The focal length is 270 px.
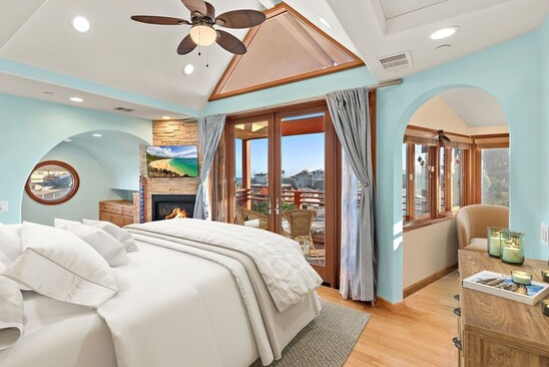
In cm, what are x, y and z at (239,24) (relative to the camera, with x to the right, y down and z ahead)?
(-29, -130, 218)

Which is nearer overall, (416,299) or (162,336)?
(162,336)

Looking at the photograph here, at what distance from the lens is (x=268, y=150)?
3965 mm

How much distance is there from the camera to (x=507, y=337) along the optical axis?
94cm

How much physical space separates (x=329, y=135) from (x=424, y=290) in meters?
2.20

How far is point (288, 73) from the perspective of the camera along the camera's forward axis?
12.2 ft

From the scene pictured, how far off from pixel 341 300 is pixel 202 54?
365cm

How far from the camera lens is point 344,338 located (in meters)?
2.41

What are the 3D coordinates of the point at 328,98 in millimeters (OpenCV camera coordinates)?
(621, -1005, 3254)

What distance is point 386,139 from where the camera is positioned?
9.87 feet

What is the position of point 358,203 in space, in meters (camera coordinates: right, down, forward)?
(0.91, 0.21, 3.12)

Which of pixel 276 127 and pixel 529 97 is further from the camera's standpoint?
pixel 276 127

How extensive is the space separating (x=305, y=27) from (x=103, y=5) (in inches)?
90.0

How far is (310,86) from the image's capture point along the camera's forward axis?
11.5 ft

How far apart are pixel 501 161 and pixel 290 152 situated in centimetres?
349

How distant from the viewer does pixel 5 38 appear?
235 centimetres

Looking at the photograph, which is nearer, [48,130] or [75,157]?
[48,130]

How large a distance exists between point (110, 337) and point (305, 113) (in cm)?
317

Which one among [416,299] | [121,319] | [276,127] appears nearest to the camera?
[121,319]

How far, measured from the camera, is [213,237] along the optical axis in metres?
2.23

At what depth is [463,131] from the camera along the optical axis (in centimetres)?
452

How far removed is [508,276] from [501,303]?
13.1 inches

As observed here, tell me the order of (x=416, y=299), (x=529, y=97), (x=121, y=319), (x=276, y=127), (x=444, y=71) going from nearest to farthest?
(x=121, y=319), (x=529, y=97), (x=444, y=71), (x=416, y=299), (x=276, y=127)
